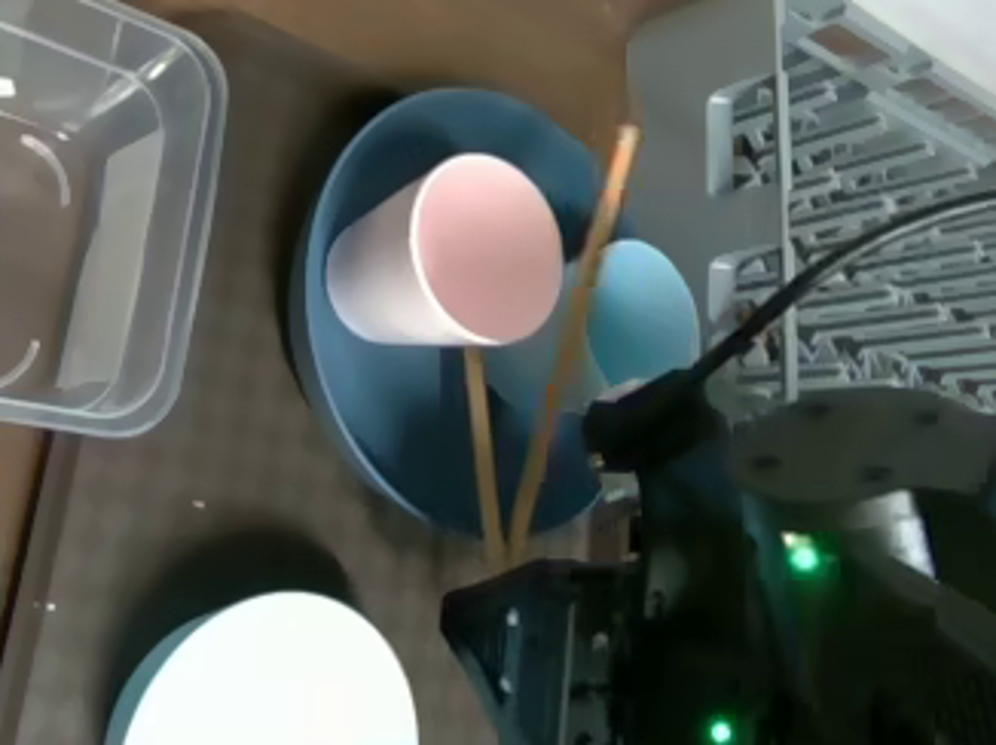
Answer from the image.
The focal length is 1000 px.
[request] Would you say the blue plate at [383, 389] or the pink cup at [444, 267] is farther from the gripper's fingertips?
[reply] the blue plate
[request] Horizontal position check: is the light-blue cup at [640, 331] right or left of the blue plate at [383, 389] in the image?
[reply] right
